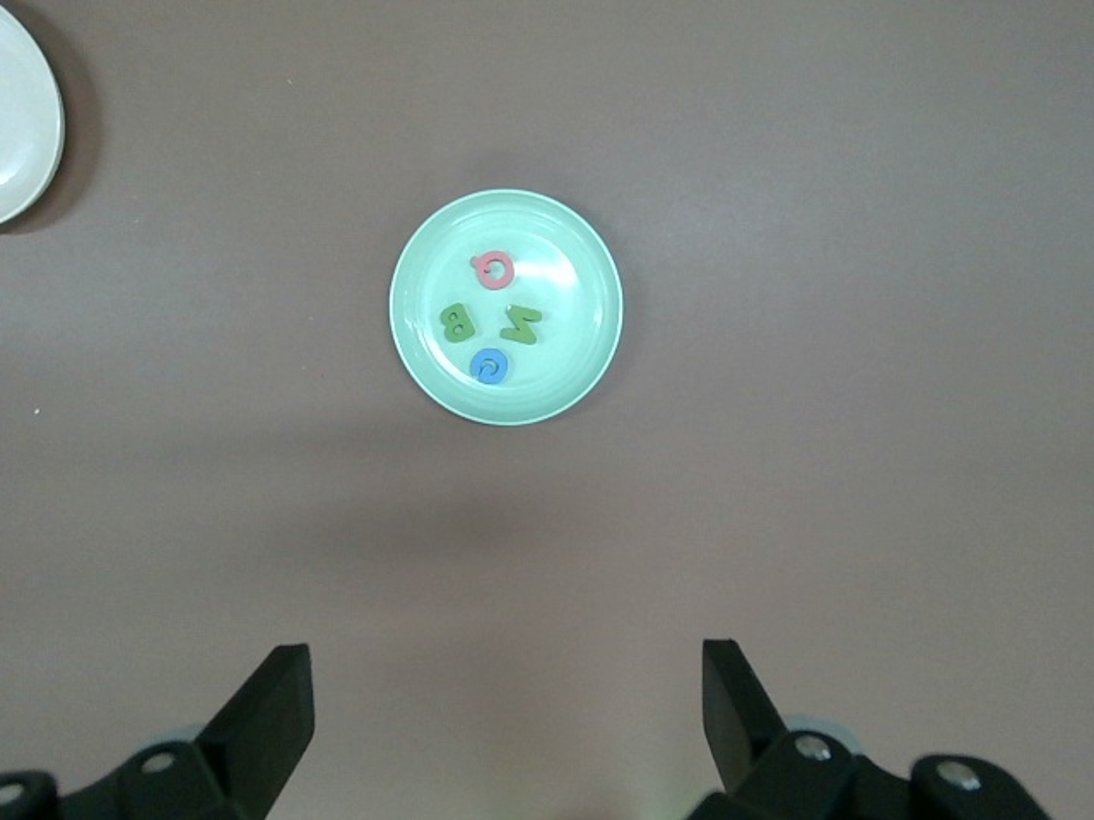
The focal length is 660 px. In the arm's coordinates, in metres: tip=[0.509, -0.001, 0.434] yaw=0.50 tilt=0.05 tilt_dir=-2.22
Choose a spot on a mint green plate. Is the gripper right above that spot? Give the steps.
Mint green plate: at (506, 342)
Where the gripper would land: (557, 415)
Offset right in the picture: about -0.044 m
Offset up in the picture: about 0.063 m
Picture right, in the arm's axes = (cos(yaw), sin(yaw)) = (cos(0.50), sin(0.50)) = (0.878, 0.479)
Picture up, in the arm's axes = (-sin(yaw), cos(yaw)) = (-0.479, 0.878)
Move = offset right * picture right + offset up * picture up = -0.044 * (0.878, 0.479) + 0.063 * (-0.479, 0.878) = (-0.069, 0.034) m
Goal = tip + move = (0.509, -0.001) + (-0.069, 0.034) = (0.440, 0.033) m
Length of the move = sqrt((-0.069)^2 + 0.034^2) = 0.077 m
Lined up (within 0.02 m)? 0.077 >= 0.02, so no
